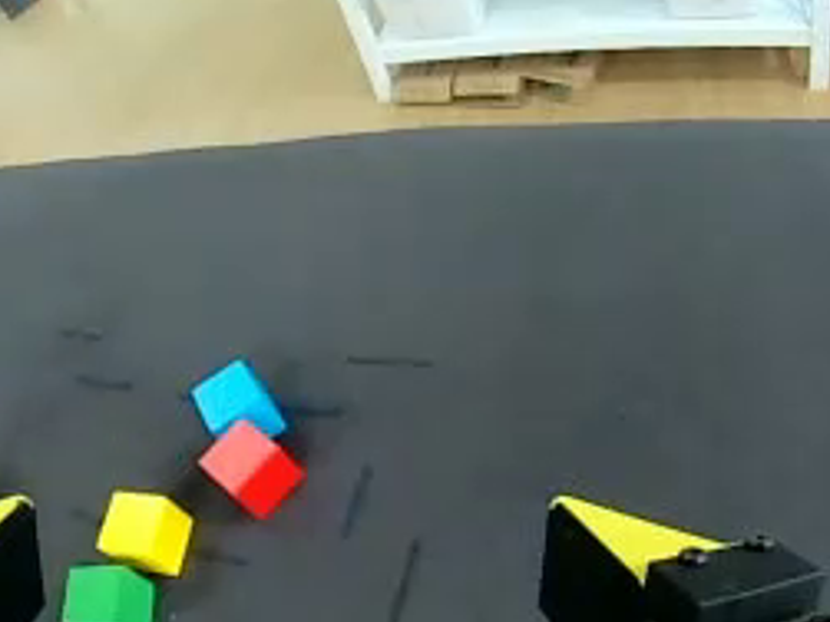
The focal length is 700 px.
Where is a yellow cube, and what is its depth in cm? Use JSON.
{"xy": [143, 534], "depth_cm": 29.5}
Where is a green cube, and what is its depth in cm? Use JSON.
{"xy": [107, 593], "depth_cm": 27.8}
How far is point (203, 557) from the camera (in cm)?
30.8
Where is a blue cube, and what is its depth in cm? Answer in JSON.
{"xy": [233, 395], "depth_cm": 33.1}
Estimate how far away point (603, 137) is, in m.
0.392
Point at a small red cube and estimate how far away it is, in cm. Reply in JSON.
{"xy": [246, 461], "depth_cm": 30.2}
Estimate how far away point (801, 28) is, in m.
1.182
